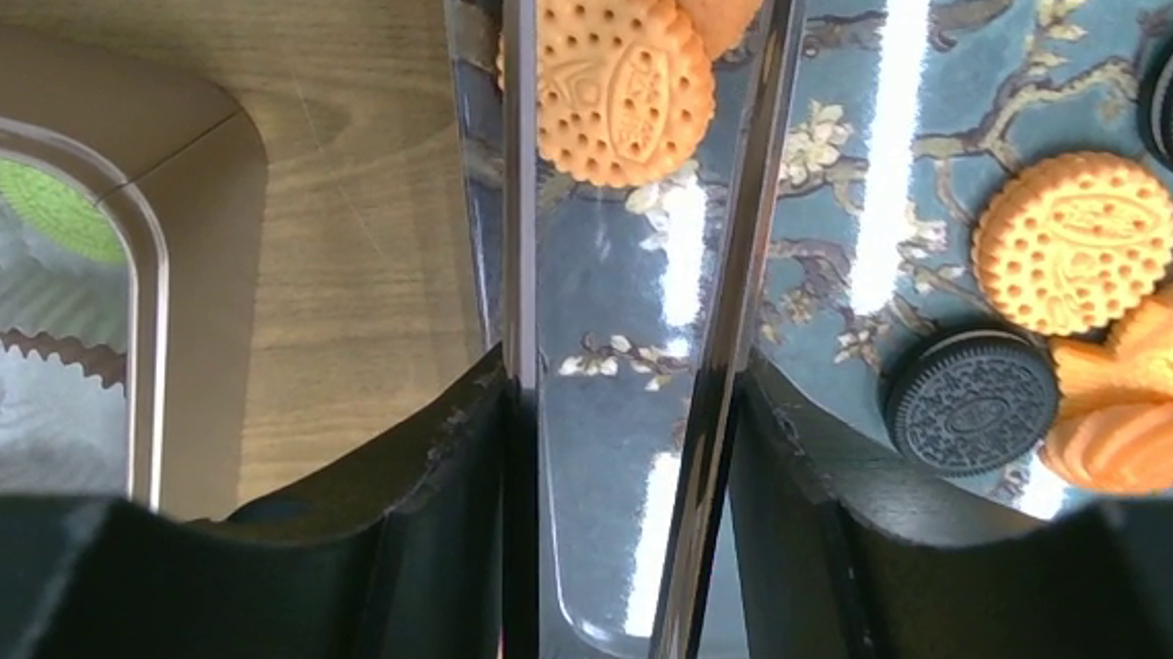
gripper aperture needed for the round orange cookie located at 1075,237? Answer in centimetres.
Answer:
It measures about 4.7 centimetres.
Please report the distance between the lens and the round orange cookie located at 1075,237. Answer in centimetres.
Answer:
Looks like 19.5 centimetres.
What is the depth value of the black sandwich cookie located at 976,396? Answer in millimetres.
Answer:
About 212 millimetres from the camera.
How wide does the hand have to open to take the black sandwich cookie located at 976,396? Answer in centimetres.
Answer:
It's about 4.5 centimetres across.
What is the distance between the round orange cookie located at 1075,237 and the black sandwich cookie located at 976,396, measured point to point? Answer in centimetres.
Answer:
I get 4.8 centimetres.
